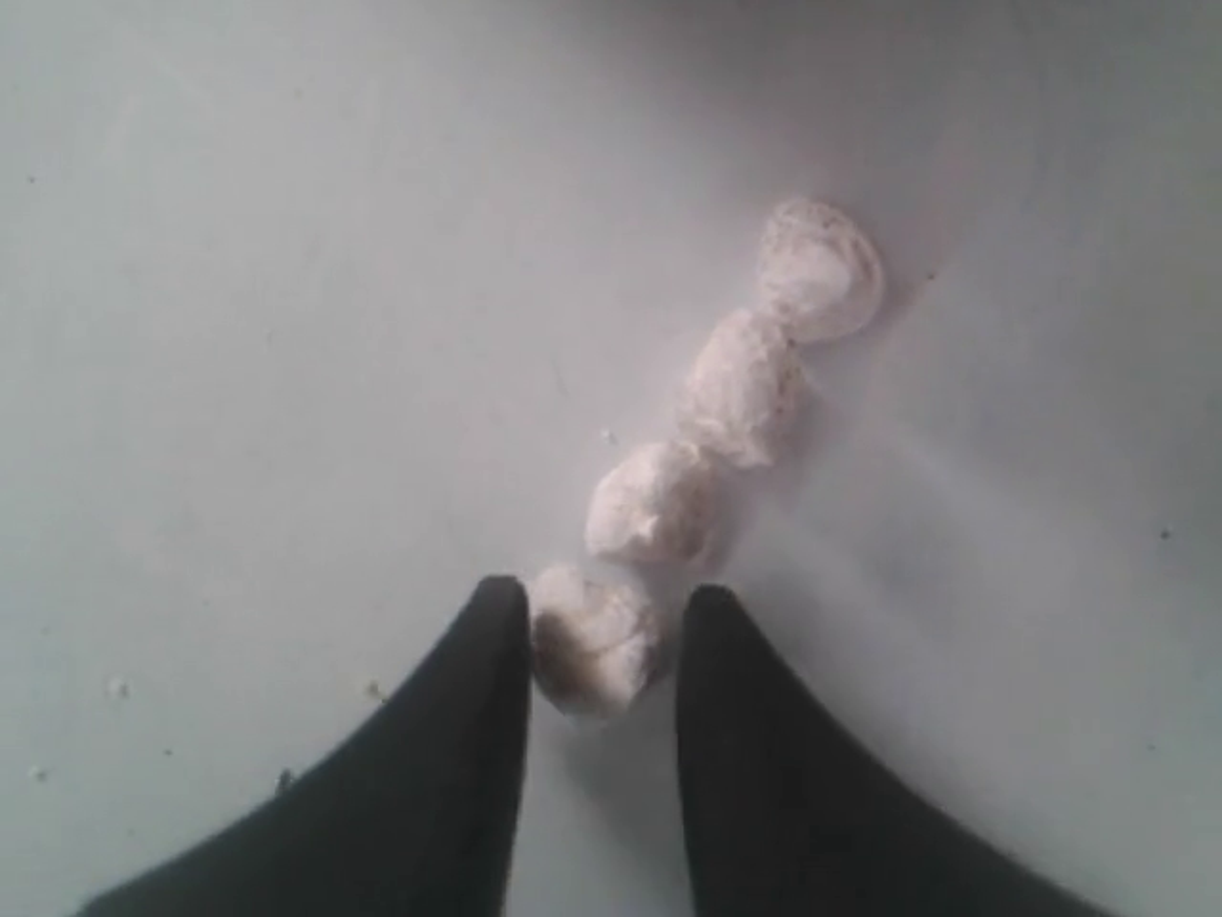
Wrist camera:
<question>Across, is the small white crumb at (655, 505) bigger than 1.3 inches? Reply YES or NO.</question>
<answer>NO</answer>
